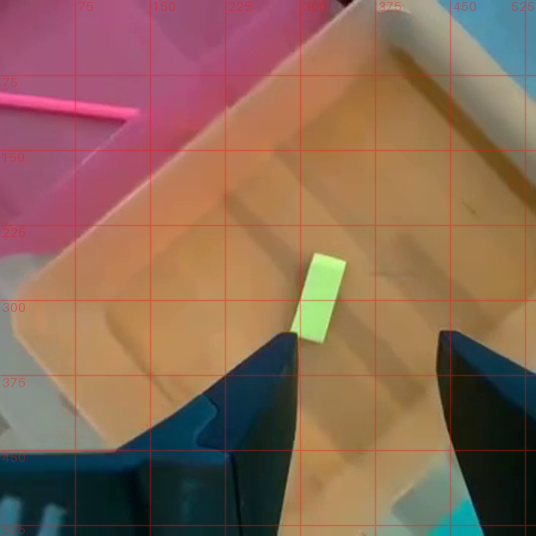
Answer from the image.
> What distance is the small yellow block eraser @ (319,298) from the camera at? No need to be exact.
approx. 277 mm
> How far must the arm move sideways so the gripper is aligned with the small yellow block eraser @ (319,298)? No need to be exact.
left: 16 mm
